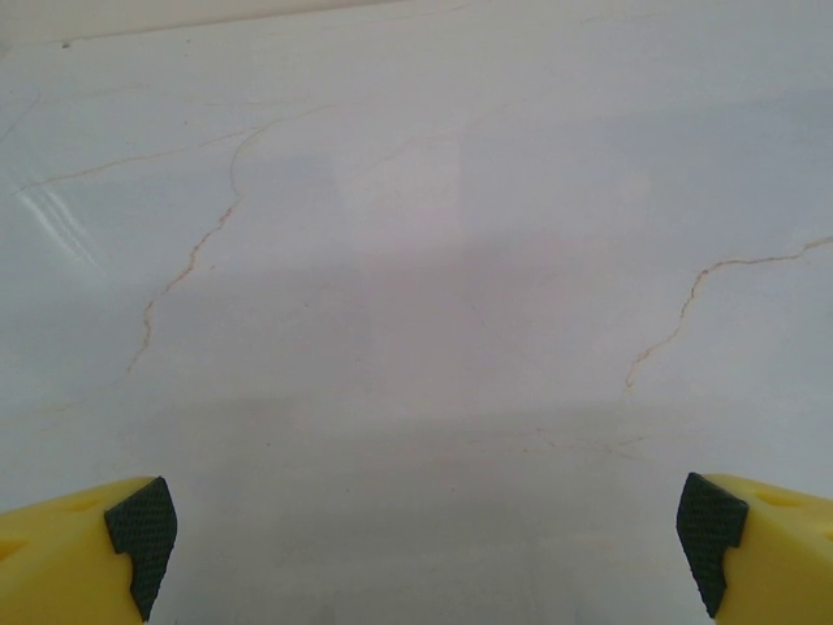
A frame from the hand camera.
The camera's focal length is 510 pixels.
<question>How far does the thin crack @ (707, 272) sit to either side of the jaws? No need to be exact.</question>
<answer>4 inches to the right</answer>
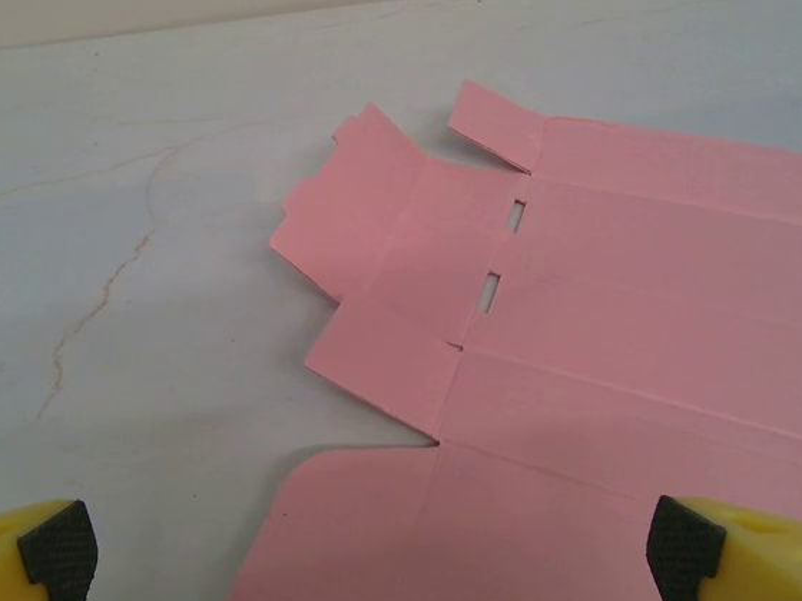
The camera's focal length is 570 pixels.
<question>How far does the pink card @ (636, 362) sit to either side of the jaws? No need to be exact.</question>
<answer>4 inches to the right</answer>
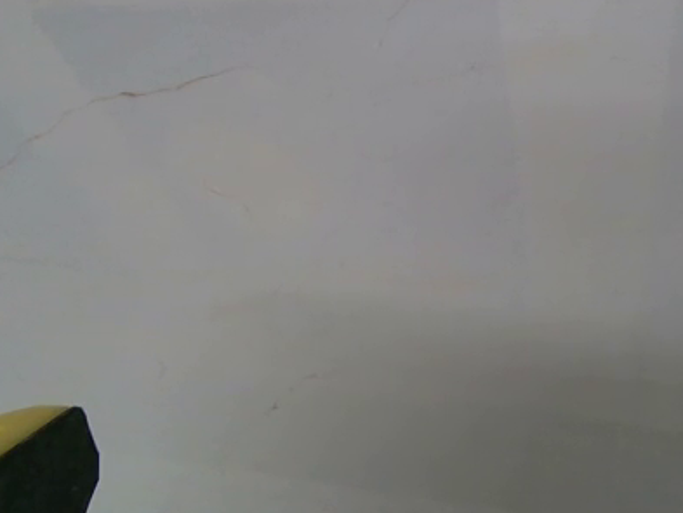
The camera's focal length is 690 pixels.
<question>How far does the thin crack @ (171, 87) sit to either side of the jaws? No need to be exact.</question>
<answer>4 inches to the left</answer>
